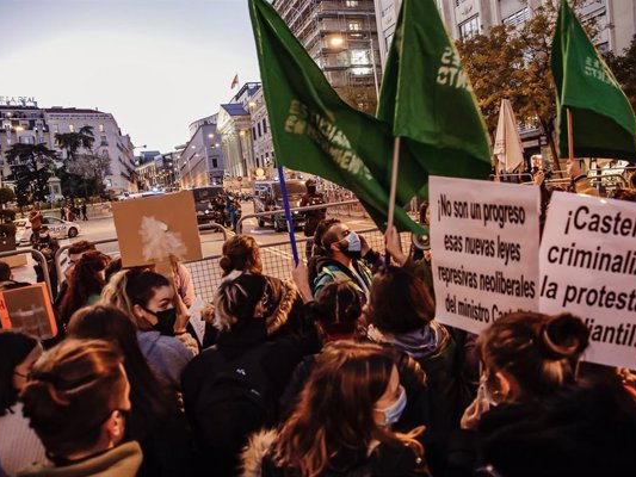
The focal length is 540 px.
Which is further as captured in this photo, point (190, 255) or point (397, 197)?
point (190, 255)

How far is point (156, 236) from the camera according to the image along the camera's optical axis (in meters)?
4.64

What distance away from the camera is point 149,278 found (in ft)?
10.7

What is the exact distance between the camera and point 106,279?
15.6 ft

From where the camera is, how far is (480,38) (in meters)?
24.8

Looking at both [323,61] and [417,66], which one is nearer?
[417,66]

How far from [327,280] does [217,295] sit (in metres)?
1.42

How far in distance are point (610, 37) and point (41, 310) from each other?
2841 cm

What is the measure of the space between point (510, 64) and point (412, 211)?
34.8ft

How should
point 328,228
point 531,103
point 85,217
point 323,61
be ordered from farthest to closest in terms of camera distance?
point 323,61 → point 85,217 → point 531,103 → point 328,228

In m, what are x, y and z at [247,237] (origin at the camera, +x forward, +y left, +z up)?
(4.70, 0.61, 0.01)

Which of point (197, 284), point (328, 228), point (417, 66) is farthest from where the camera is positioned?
point (197, 284)

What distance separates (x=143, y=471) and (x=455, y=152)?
244cm

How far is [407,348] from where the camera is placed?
106 inches

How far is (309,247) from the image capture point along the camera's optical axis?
8109 mm

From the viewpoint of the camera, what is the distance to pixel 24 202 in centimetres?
6370

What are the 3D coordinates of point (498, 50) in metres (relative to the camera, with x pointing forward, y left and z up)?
(24.20, -8.06, 8.41)

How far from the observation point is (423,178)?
11.4 ft

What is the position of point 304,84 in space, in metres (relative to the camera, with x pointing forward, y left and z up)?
(3.31, 0.08, 0.95)

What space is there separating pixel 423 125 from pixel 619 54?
27.3 metres

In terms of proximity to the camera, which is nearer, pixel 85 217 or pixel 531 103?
pixel 531 103

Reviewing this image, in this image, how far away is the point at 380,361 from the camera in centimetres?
192

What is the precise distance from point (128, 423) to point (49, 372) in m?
0.56
